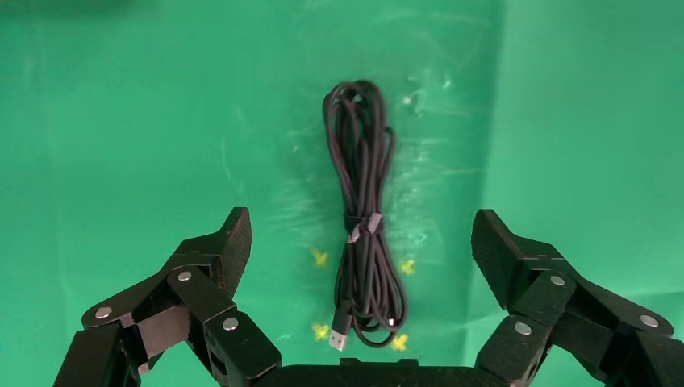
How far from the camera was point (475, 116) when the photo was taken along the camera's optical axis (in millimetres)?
224

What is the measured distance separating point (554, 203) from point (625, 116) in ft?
0.208

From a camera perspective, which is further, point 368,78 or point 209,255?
point 368,78

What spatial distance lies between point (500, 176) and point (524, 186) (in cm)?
1.7

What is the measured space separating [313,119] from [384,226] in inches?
3.48

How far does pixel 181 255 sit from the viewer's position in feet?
0.385

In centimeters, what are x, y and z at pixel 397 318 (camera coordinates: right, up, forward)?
(4.2, -8.7, 23.9)

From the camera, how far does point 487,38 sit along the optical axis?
0.214 metres

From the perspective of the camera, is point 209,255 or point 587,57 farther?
point 587,57

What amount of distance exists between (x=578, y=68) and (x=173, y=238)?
0.965 ft

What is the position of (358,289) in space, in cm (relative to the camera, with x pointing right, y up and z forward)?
(1.4, -6.5, 23.1)

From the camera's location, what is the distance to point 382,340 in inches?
9.93

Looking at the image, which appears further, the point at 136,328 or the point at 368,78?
the point at 368,78

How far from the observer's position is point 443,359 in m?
0.253

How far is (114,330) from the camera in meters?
0.086

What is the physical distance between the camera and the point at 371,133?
216 mm

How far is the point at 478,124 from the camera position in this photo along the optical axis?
225mm

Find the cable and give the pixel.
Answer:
(364,218)
